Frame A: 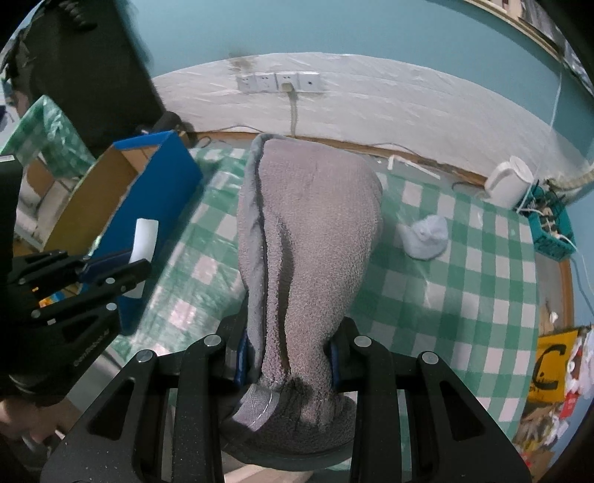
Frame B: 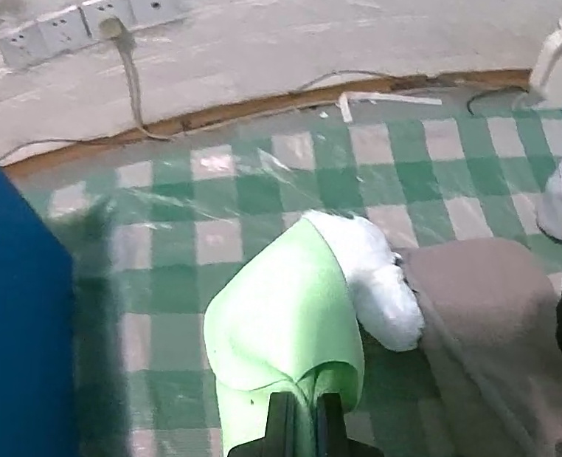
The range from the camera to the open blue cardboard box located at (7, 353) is 183 millimeters.
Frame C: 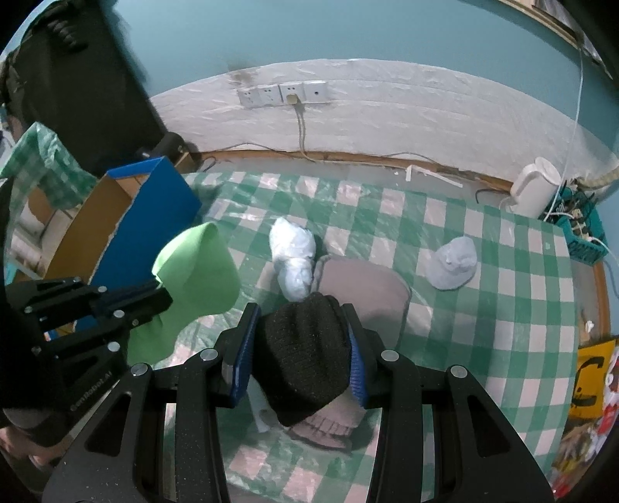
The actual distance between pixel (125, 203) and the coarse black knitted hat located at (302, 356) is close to 514 millimeters.
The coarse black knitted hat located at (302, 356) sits 97 millimeters from the camera.
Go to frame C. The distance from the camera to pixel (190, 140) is 1022 millimeters.
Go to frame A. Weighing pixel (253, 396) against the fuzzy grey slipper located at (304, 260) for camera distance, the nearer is pixel (253, 396).
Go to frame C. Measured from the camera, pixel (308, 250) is 256 millimeters away.
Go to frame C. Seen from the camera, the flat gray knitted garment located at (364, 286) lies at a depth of 246 millimeters.
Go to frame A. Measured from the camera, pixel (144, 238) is 171 millimeters away.
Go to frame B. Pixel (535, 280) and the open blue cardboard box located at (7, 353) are 306 millimeters apart.
